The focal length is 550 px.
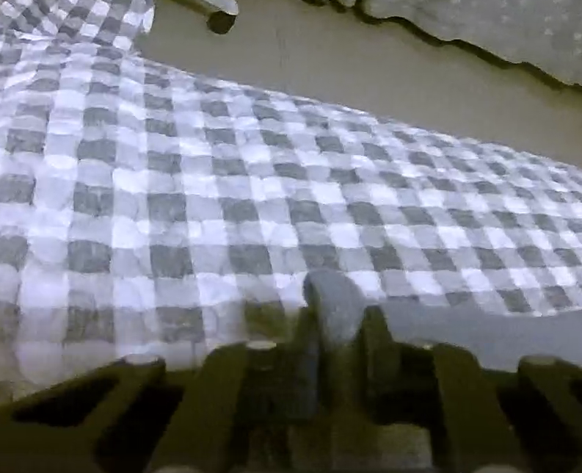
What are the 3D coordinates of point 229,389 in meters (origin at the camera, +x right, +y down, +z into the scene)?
(-0.010, 0.024, 0.085)

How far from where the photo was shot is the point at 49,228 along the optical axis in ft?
0.684

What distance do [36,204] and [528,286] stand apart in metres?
0.256

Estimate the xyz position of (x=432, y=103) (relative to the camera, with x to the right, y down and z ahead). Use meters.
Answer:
(0.403, -0.379, 1.503)

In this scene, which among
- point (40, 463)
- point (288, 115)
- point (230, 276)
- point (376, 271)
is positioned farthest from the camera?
point (288, 115)

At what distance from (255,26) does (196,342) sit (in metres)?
1.435

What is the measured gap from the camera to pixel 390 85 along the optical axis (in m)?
1.487

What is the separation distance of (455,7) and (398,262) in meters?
1.797

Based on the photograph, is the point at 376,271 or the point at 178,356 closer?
the point at 178,356

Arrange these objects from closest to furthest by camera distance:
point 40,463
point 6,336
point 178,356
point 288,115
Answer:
1. point 40,463
2. point 6,336
3. point 178,356
4. point 288,115

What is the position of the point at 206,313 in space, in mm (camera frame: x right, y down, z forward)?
(-33, 30, 214)

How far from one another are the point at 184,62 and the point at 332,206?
1036mm

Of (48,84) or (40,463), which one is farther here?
(48,84)

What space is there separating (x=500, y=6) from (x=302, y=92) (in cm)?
101.2

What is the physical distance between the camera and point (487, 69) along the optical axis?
1.906 metres

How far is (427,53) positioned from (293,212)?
1.695 metres

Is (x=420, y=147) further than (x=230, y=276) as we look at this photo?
Yes

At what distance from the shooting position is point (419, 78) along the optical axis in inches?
63.30

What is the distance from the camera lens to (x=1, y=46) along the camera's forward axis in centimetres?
31.8

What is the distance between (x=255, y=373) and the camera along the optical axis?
0.093 meters

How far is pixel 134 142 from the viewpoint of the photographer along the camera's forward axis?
0.270m

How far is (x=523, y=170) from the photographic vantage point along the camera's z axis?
40.3 cm

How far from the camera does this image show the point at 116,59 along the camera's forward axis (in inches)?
13.20
